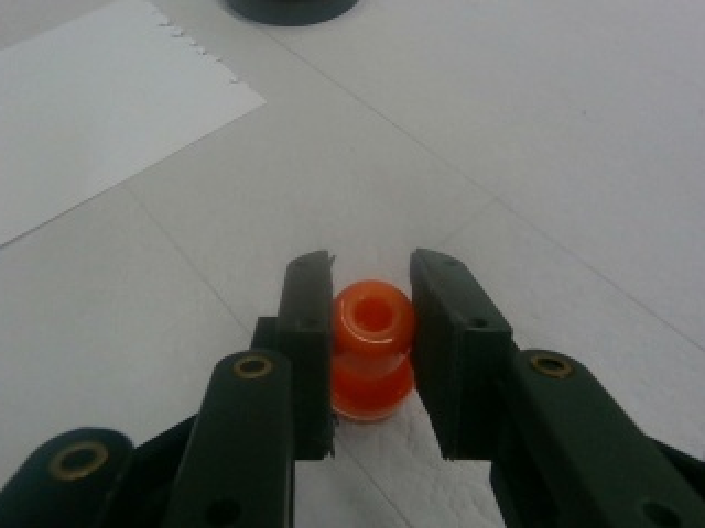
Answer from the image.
what is distance of the spot at pixel x=269, y=381 to the camera Answer: 6.6 centimetres
Could you tell me how far apart the spot at pixel x=351, y=113 and the spot at pixel x=12, y=247 really are? Answer: 12.7 centimetres
Is the spot at pixel x=584, y=346 nearer the camera than the spot at pixel x=122, y=34 is? Yes or no? Answer: Yes
please estimate depth for the spot at pixel x=549, y=126 Answer: 18.5 centimetres
Can you tell how far the spot at pixel x=12, y=247 is from the camera? Answer: 14.7 centimetres
Compare the depth of the spot at pixel x=351, y=113 and the spot at pixel x=426, y=430; which is closer to the camera? Answer: The spot at pixel x=426, y=430
